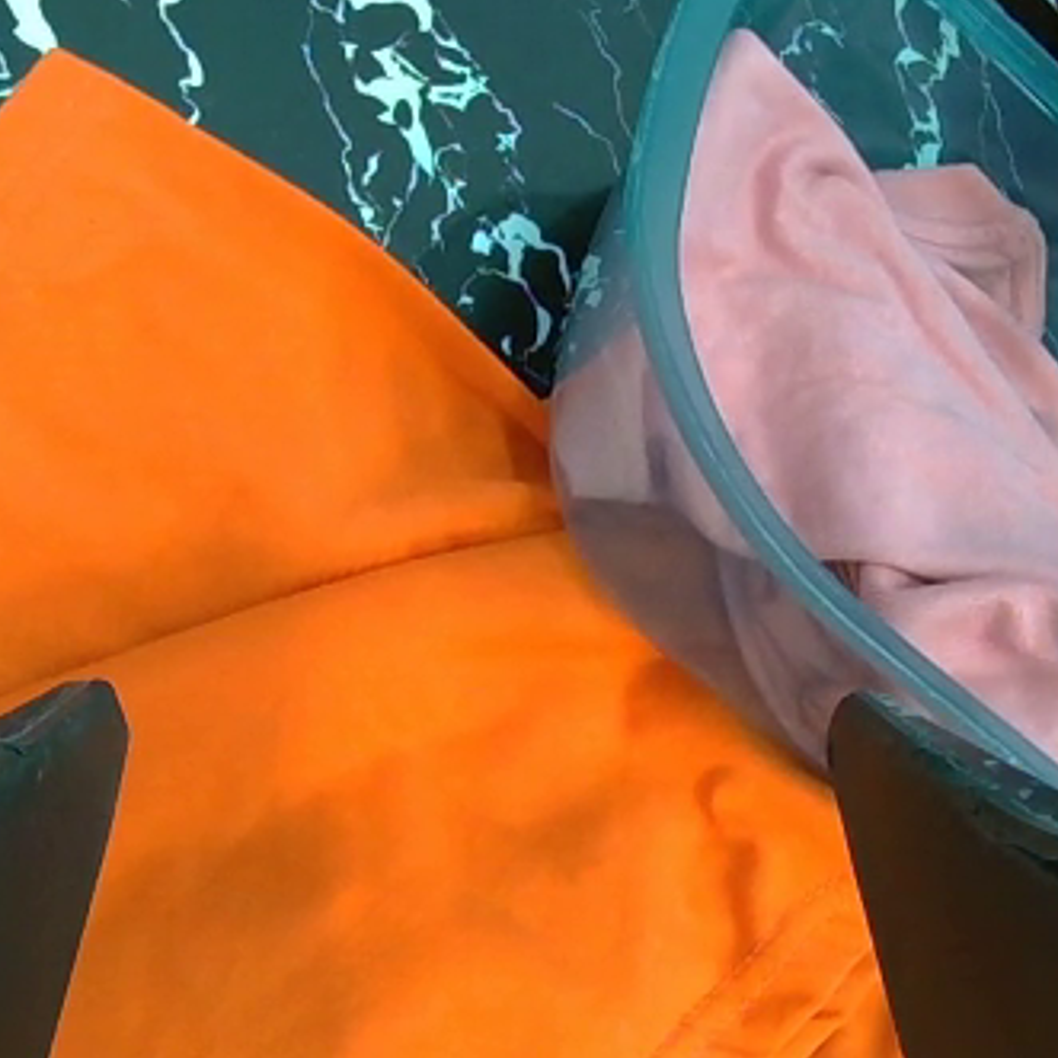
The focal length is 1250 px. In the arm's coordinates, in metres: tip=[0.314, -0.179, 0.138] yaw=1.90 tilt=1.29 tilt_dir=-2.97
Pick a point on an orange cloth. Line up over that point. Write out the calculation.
Orange cloth: pixel (474, 950)
Where the gripper would land: (217, 850)
Offset right in the picture ≈ 0.051 m
Offset up in the picture ≈ -0.017 m
Picture right, in the arm's axes = (cos(yaw), sin(yaw)) = (cos(1.90), sin(1.90)) = (-0.323, 0.946)
Picture up, in the arm's axes = (-sin(yaw), cos(yaw)) = (-0.946, -0.323)
Move = offset right × picture right + offset up × picture up = 0.051 × (-0.323, 0.946) + (-0.017) × (-0.946, -0.323) = (0.000, 0.054) m
Target = tip + move = (0.314, -0.179) + (0.000, 0.054) = (0.314, -0.125) m
Length of the move = √(0.000² + 0.054²) = 0.054 m
Lined up before the move (within 0.02 m)? 0.054 ≥ 0.02, so no
